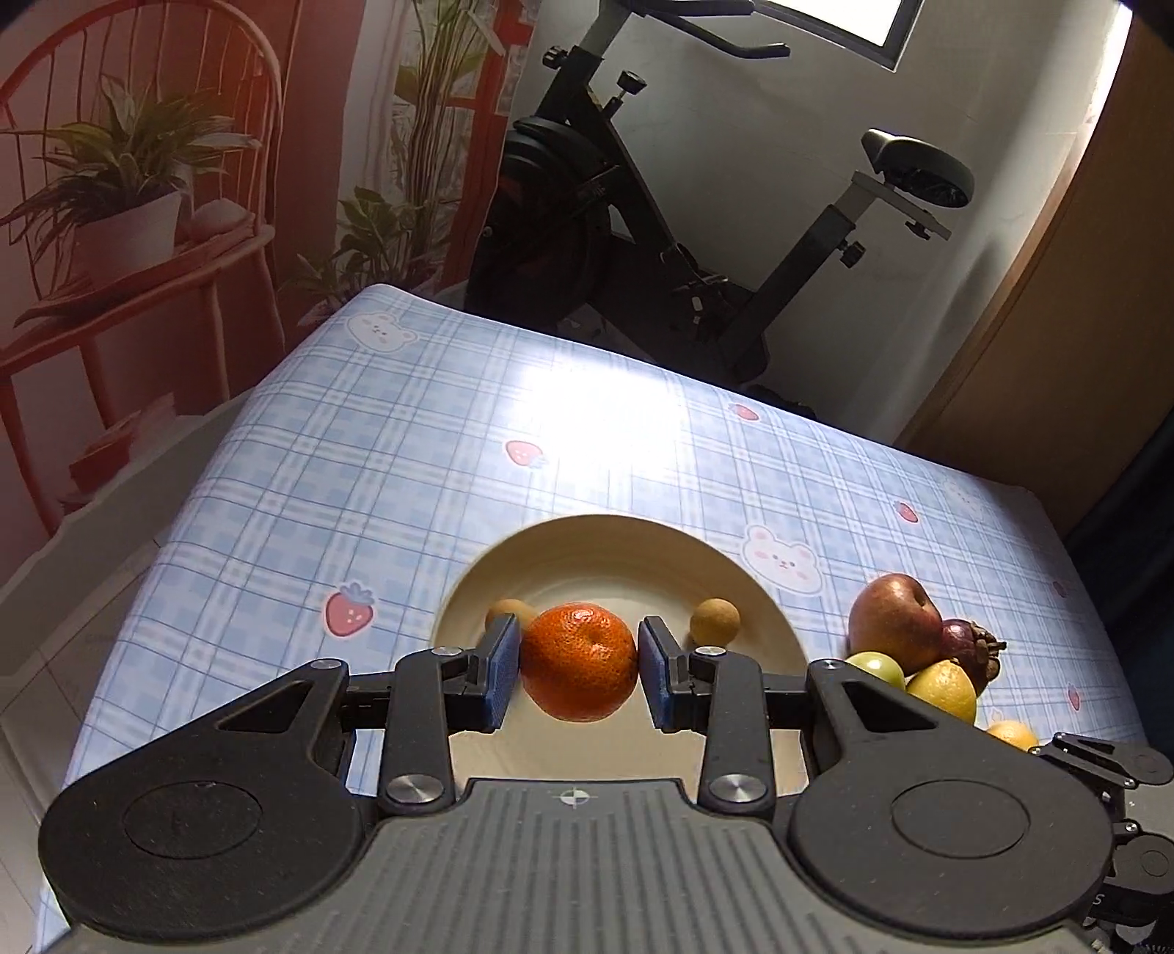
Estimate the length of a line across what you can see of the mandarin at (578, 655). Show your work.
Physical size ≈ 3.2 cm
Edges: (578, 602), (578, 721)
Size in pixels = 721 − 602 = 119 px
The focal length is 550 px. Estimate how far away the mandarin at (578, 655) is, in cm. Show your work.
Depth = focal length × physical size / size in pixels = 550 × 3.2 / 119 = 14.8 cm
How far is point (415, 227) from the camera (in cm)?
83.6
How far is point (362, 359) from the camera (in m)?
0.38
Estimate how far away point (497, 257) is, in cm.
112.2
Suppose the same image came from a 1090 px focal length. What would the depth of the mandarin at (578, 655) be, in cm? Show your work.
Depth = focal length × physical size / size in pixels = 1090 × 3.2 / 119 = 29.3 cm
